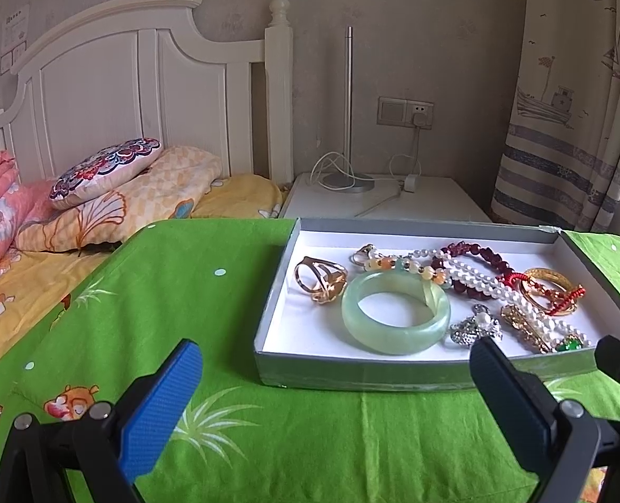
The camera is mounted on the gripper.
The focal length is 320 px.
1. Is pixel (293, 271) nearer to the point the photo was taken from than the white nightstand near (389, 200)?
Yes
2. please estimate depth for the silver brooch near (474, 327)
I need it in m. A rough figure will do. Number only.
0.20
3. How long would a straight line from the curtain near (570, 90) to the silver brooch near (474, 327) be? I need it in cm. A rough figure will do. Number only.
72
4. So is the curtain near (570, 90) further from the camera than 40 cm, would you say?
Yes
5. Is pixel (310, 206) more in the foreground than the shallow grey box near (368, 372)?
No
